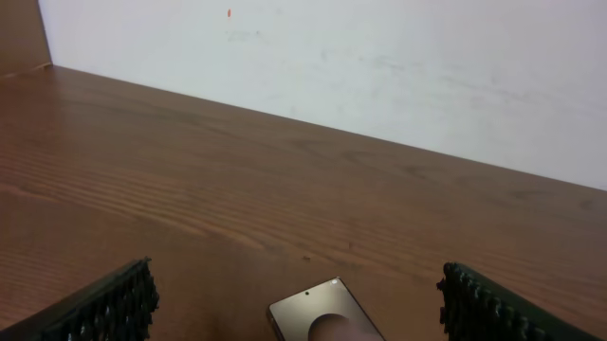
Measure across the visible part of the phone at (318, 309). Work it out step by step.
True span: about 8.1 cm
Opposite edges: (268, 309), (361, 309)
Span in pixels = 361 - 268 = 93 px
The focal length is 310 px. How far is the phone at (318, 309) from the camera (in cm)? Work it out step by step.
Depth = focal length * true span / span in pixels = 310 * 8.1 / 93 = 27.0 cm
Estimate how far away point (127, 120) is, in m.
0.48
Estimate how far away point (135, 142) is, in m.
0.43
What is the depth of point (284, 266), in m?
0.30
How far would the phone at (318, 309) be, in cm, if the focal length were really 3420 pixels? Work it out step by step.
Depth = focal length * true span / span in pixels = 3420 * 8.1 / 93 = 297.9 cm
